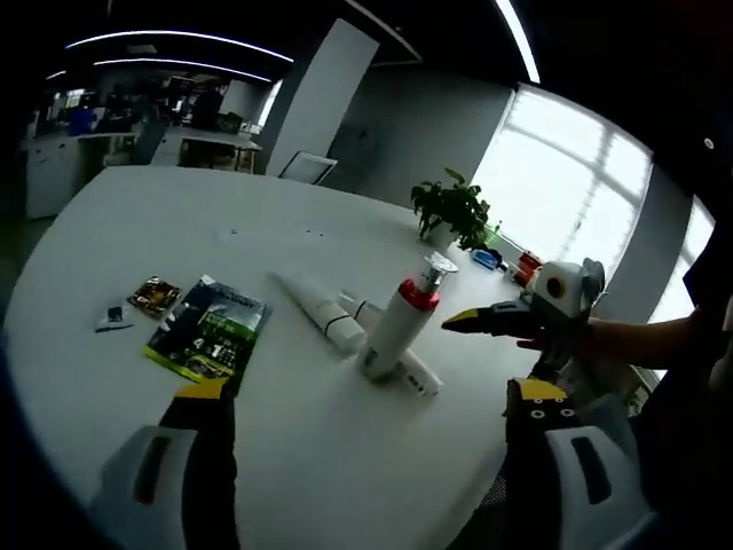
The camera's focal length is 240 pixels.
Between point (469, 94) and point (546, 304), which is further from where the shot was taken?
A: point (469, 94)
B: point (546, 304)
A
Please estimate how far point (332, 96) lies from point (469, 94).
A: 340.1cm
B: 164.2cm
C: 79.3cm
B
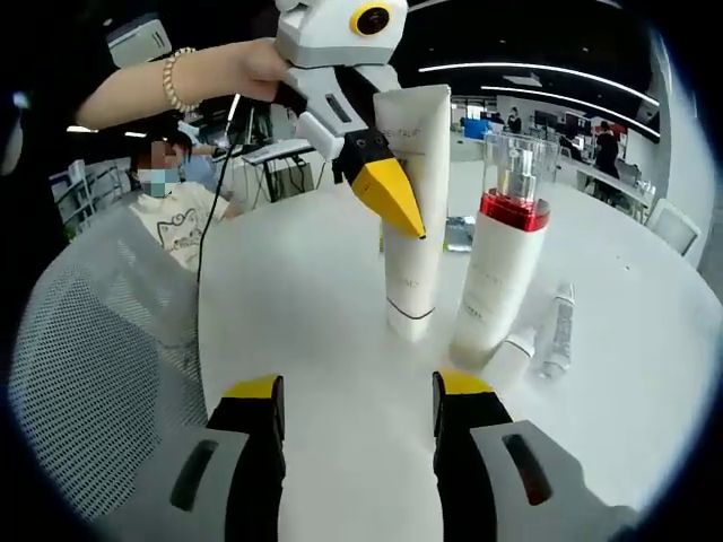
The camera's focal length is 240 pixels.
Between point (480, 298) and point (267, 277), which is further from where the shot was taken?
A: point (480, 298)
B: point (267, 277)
B
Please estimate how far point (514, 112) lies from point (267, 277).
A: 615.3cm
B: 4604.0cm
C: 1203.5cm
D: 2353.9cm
A
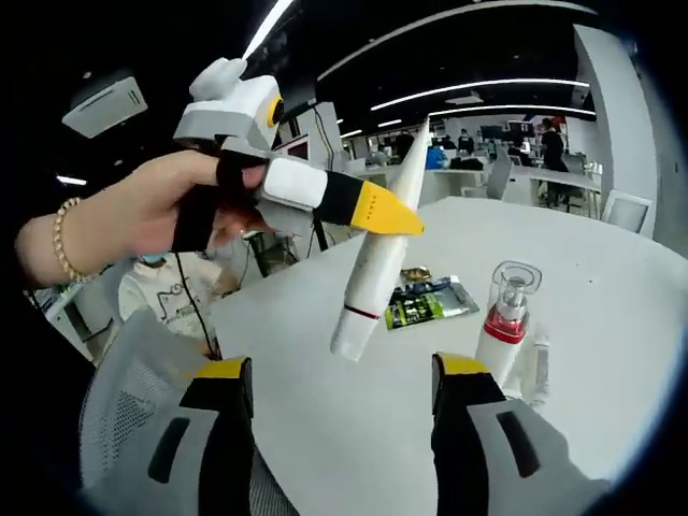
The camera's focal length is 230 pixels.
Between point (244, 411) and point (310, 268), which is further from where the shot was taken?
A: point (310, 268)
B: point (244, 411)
A
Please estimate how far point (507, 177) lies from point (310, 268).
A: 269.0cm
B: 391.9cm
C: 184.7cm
C
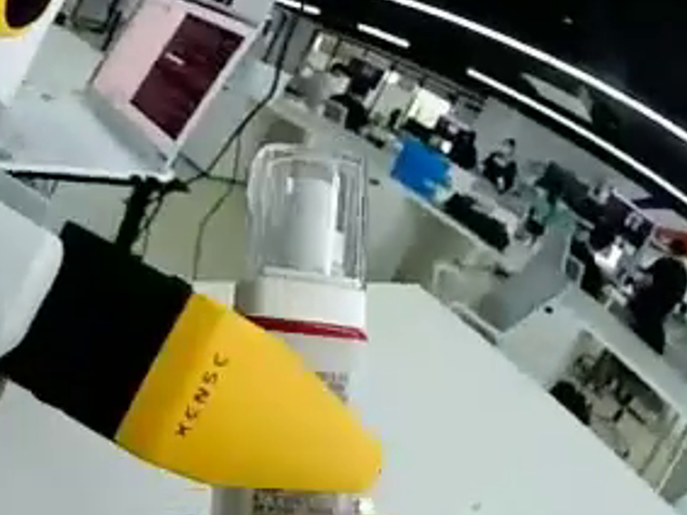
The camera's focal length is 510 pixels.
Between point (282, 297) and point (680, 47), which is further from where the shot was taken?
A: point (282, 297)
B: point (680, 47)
B
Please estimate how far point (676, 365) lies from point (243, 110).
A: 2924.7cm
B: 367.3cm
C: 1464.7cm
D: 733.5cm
B
